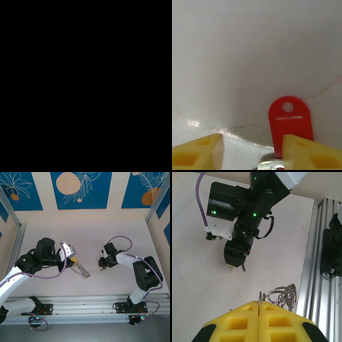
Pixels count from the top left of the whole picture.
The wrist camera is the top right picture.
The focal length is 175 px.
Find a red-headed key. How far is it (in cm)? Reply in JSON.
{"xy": [289, 122], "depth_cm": 9.3}
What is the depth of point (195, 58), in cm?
10.6
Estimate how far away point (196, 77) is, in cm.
10.8
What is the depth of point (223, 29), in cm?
9.8
